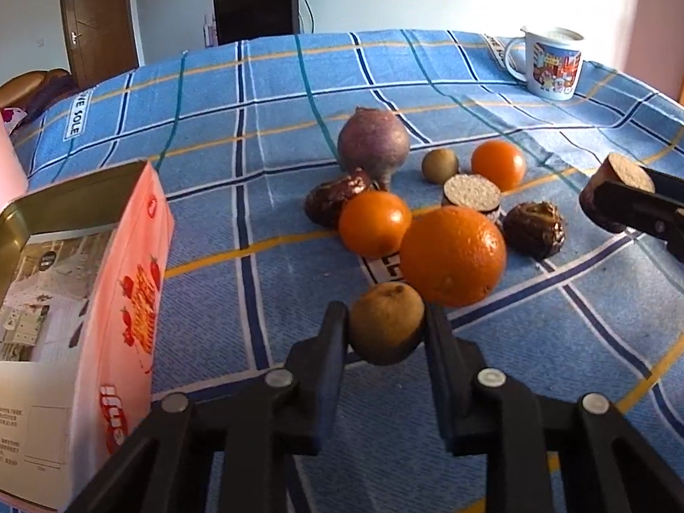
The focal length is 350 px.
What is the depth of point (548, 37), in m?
0.375
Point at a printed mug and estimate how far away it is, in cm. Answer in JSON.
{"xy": [551, 52], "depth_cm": 38.4}
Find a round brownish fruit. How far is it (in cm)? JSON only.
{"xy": [387, 317], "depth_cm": 10.5}
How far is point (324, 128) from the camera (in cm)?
30.4
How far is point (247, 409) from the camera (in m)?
0.065
